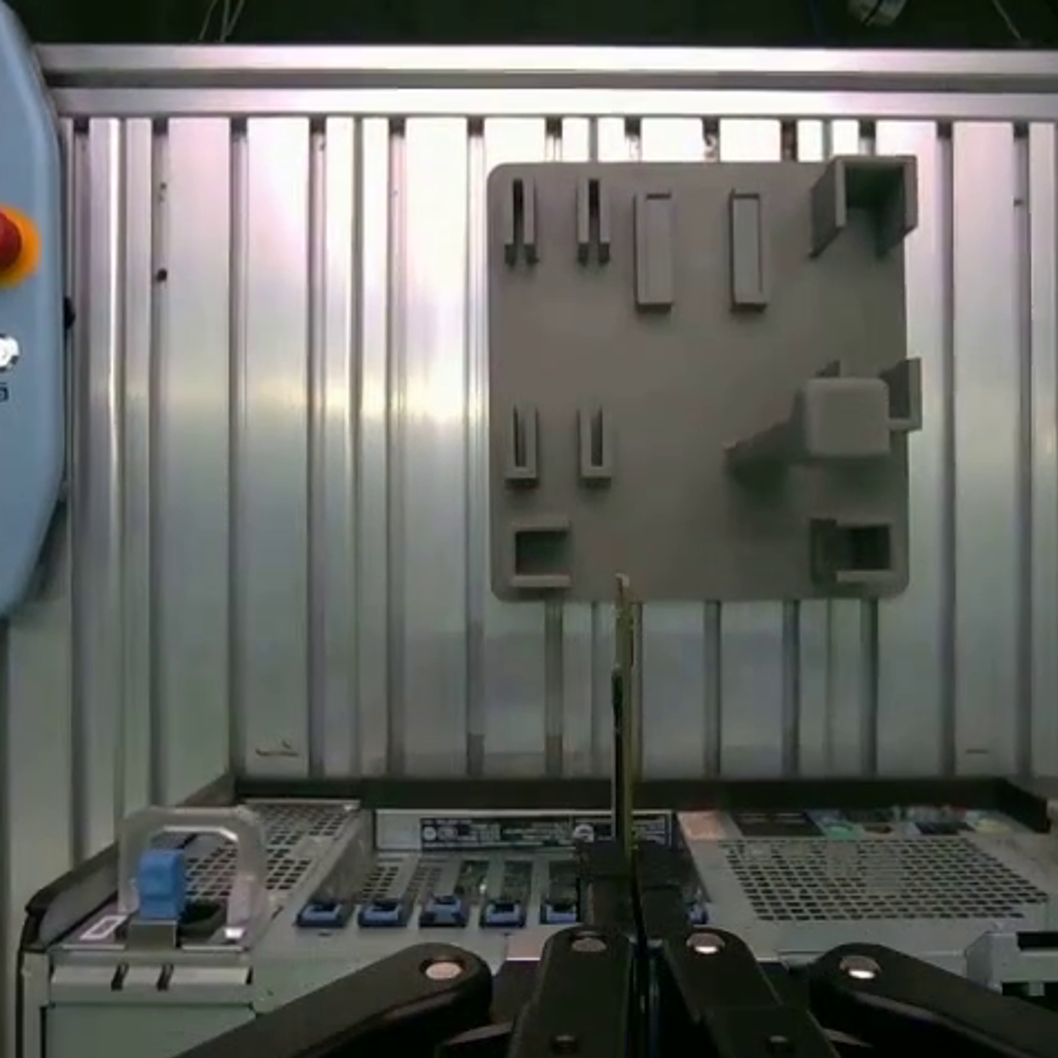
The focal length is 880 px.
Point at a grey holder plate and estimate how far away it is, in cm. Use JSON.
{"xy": [705, 387], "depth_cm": 43.6}
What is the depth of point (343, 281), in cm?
44.2
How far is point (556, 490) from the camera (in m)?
0.436
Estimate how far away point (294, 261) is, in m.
0.441
